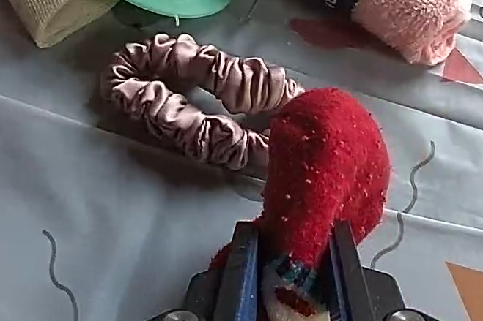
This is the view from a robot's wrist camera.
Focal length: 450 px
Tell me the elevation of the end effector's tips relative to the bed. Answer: 2.5 centimeters
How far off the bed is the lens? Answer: 15.4 centimeters
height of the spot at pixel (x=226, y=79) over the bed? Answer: 1.8 centimeters
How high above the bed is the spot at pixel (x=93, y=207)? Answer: 0.0 centimeters
